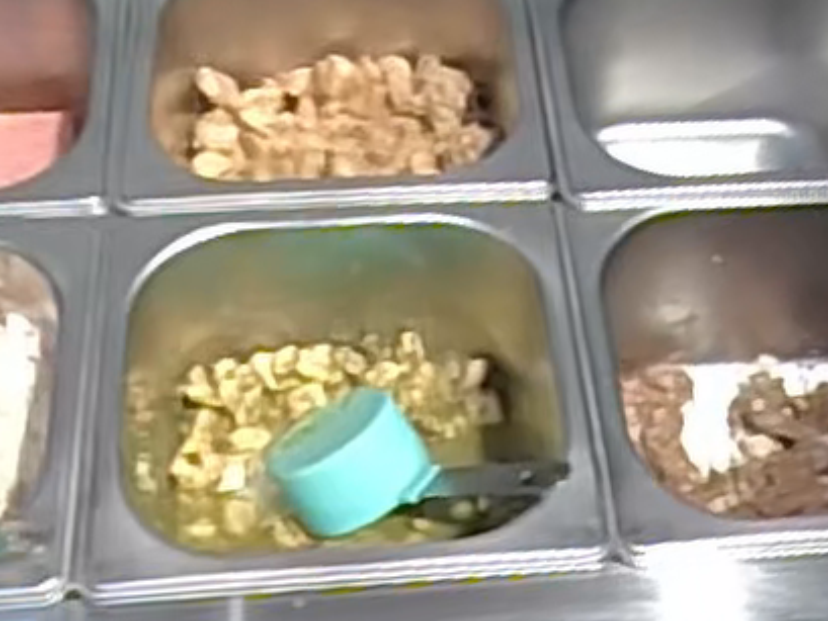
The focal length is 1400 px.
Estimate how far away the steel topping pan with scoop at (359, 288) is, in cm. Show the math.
Opposite edges: (95, 419), (589, 419)
Actual size ≈ 18.6 cm
Size in pixels = 589 - 95 = 494 px
Distance = focal length · actual size / size in pixels = 1400 · 18.6 / 494 = 52.7 cm
